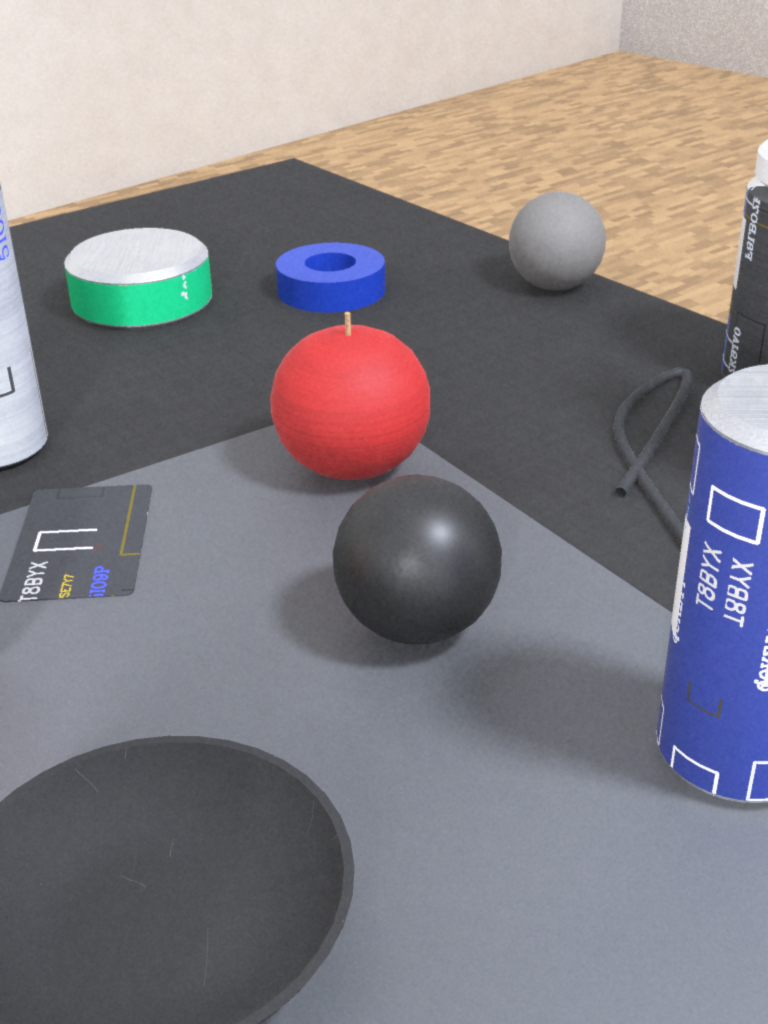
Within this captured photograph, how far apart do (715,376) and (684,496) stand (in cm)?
12.8

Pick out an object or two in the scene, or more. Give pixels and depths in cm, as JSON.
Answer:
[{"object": "ball", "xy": [557, 241], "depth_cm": 72.5}]

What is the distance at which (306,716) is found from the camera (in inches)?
17.16

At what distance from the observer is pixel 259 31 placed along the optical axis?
10.129 feet

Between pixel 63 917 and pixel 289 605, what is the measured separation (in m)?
0.17

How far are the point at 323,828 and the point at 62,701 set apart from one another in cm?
13.0

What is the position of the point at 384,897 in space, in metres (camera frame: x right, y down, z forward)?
(0.000, 0.115, 0.368)

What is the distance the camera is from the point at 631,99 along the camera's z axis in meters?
3.60

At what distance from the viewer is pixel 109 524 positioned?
0.54 metres

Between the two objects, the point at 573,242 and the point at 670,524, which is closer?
the point at 670,524

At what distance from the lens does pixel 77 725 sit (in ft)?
1.42

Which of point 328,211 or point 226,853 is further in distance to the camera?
point 328,211

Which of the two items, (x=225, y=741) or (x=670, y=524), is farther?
(x=670, y=524)

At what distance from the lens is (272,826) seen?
377 millimetres

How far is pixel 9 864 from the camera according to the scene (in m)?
0.36

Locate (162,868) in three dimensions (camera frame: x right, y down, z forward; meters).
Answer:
(-0.067, 0.108, 0.374)

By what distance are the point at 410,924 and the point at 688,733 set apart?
106 millimetres

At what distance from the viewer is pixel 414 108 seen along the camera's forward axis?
355.4 cm
